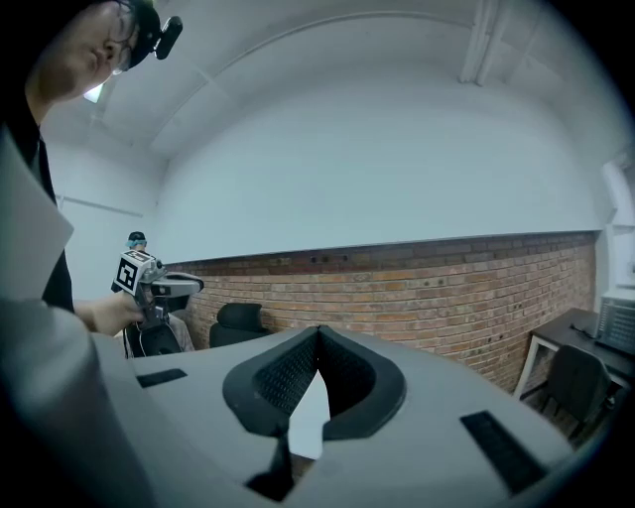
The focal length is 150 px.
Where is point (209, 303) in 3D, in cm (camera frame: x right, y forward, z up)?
(-103.2, 121.6, -46.2)

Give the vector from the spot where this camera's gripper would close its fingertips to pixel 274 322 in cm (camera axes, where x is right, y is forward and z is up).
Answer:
(-30.3, 88.1, -43.0)

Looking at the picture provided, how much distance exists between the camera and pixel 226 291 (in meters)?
1.149

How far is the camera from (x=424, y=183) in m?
0.628

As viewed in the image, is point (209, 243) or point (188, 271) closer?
point (209, 243)

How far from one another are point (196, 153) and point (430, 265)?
244.3 cm

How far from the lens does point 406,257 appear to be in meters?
0.770

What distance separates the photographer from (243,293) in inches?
42.84

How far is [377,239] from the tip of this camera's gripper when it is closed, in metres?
0.663

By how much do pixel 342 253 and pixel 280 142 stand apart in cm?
88.2

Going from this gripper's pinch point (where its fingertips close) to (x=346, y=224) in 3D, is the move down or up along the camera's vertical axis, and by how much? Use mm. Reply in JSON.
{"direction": "up", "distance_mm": 203}

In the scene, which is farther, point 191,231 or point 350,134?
point 191,231

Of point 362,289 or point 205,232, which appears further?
point 205,232

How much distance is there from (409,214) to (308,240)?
526 millimetres

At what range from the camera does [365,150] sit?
72.3 centimetres

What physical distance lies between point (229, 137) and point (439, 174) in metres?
1.692

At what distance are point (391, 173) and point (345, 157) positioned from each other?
0.267m

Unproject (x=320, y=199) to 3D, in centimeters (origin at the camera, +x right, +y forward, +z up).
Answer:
(1.4, 78.3, 29.5)

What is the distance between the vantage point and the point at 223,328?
0.872 metres

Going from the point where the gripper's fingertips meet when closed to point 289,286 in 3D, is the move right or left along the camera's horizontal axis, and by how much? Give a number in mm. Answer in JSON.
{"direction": "left", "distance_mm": 185}

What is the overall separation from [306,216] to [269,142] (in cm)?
69.5

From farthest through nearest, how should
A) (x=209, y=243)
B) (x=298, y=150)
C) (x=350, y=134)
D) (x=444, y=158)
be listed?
(x=209, y=243)
(x=298, y=150)
(x=350, y=134)
(x=444, y=158)

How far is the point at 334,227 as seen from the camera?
754mm

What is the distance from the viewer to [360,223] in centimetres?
71.6

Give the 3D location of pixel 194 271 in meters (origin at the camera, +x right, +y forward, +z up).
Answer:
(-1.298, 1.321, -0.176)

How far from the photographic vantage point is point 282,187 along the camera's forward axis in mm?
863

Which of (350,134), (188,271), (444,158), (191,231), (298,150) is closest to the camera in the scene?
(444,158)
